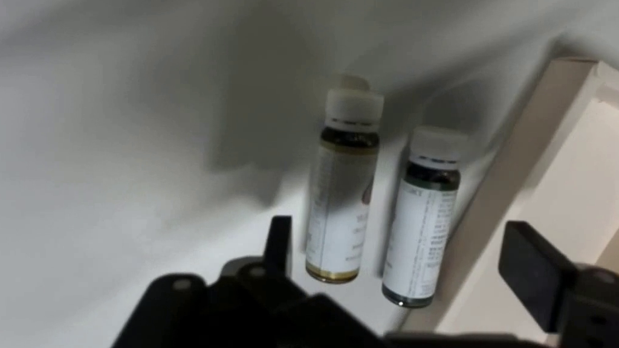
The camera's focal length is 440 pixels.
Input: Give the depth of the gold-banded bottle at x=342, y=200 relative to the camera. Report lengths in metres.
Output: 0.170 metres
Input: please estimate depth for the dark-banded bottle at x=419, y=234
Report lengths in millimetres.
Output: 179 millimetres
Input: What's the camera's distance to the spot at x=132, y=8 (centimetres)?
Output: 15.9 centimetres
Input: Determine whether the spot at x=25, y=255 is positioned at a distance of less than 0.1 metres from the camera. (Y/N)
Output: N
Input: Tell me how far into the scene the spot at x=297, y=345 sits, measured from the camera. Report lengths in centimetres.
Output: 9.0 centimetres
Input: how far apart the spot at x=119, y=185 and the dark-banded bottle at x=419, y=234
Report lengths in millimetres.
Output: 121 millimetres
